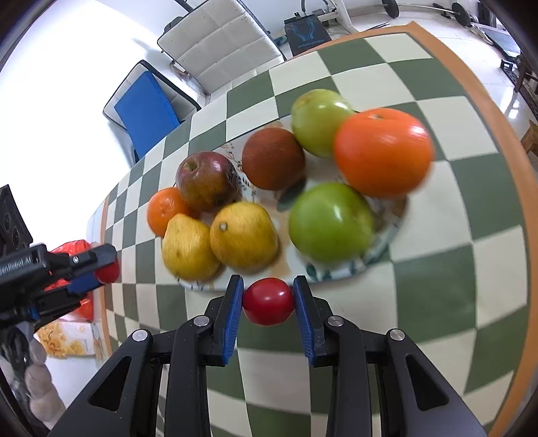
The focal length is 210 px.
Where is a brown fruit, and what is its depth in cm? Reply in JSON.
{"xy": [273, 158], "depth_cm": 15.5}
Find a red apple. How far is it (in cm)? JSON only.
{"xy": [206, 178], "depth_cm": 18.2}
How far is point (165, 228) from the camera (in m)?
0.211
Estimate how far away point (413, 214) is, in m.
0.140
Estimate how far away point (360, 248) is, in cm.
12.0
